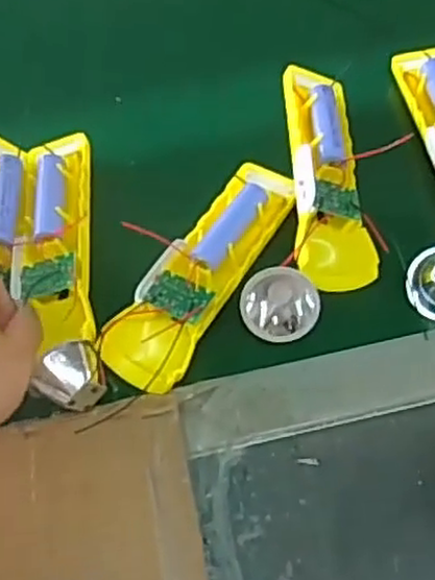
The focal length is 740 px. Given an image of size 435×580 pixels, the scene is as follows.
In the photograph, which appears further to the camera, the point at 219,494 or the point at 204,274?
the point at 204,274

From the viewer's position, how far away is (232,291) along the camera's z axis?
0.43 meters

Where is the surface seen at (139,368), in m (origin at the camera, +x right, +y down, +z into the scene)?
(-0.044, 0.044, 0.416)

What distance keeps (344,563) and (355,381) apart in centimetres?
9.8

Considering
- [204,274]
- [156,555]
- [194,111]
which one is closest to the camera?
[156,555]

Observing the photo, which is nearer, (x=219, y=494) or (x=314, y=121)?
(x=219, y=494)

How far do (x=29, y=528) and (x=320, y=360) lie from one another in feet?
0.59

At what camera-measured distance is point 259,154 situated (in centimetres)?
50.7

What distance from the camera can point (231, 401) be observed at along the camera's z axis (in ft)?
1.33

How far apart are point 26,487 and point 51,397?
0.05 metres

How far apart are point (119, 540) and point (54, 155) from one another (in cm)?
23.6

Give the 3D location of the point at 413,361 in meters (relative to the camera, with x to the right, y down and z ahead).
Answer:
(0.109, 0.040, 0.406)

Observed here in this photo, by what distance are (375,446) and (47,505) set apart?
0.17 m

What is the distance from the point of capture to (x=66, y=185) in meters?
0.46

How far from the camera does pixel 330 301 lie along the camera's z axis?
1.415 feet

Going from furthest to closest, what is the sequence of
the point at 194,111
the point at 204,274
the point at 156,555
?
the point at 194,111, the point at 204,274, the point at 156,555

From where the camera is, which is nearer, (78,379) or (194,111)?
(78,379)

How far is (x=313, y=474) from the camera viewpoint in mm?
383

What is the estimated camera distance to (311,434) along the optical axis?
394mm

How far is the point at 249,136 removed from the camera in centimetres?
51.1

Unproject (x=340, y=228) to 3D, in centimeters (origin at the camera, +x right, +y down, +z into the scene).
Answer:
(7.4, -3.6, 44.5)

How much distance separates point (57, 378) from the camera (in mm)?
393

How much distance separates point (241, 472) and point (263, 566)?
50 millimetres
